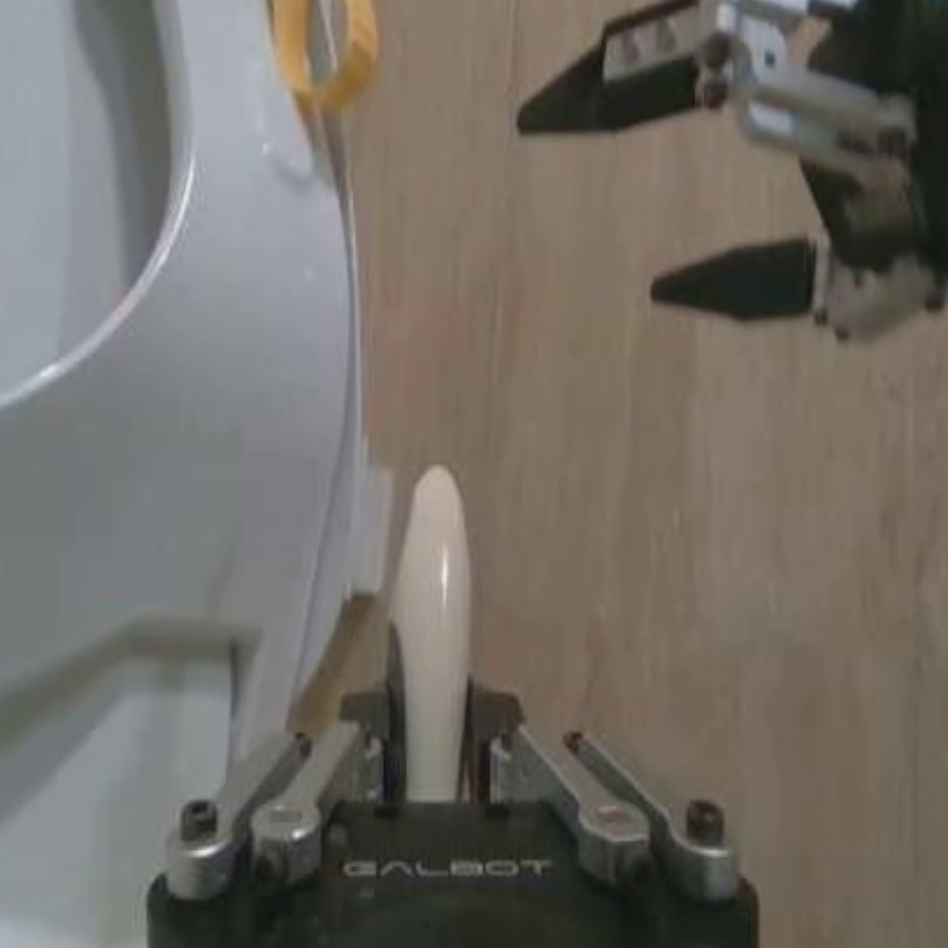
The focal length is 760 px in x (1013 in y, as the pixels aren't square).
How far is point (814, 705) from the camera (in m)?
0.45
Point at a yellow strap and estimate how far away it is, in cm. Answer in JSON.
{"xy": [354, 75], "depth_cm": 32.4}
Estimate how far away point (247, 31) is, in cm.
31.0
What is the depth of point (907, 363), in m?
0.45
